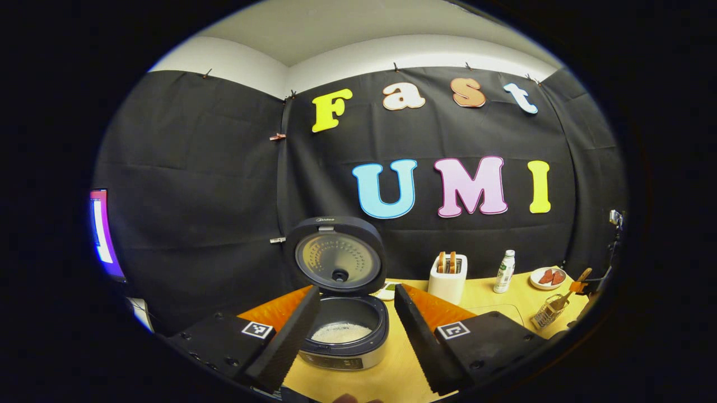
Estimate the camera's range to point (310, 98). Give it in meters. Answer in JSON.

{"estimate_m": 1.050}

Give the depth of point (475, 118) relative to the camera. Give it in meters. Answer in JSON.

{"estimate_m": 0.688}

How far from the camera would you say point (226, 201) is? Give it in meters. Answer in JSON.

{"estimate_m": 0.762}

hey which is further back, point (294, 102) or point (390, 104)
Answer in JSON.

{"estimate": "point (294, 102)"}

What is the direct line distance between point (310, 98) and point (475, 118)? Give it in meters. Answer in JSON.

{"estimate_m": 1.090}

